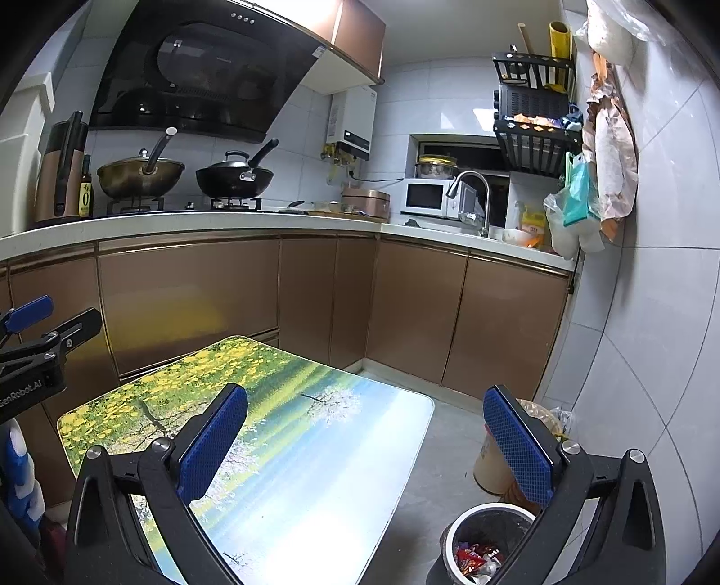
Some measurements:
Prompt: Pixel (389, 531) is how far from the camera?
A) 615 millimeters
B) 400 millimeters
C) 260 millimeters
Response: A)

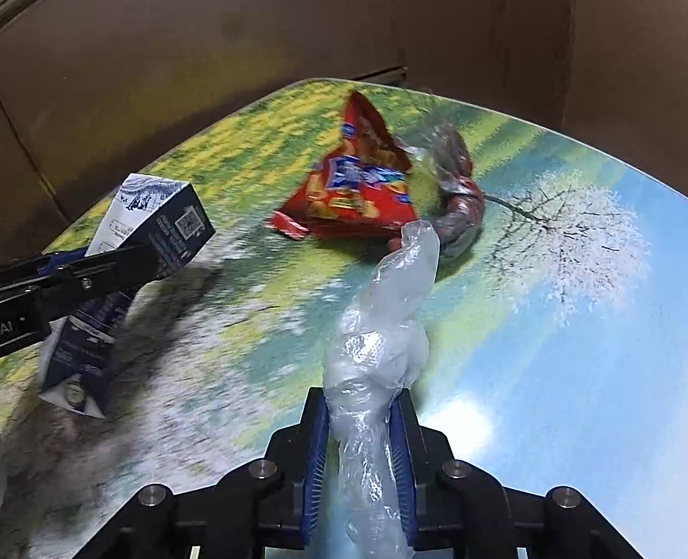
Prompt: Pixel (435, 81) is how far from the camera?
A) 347 millimeters
B) 588 millimeters
Response: B)

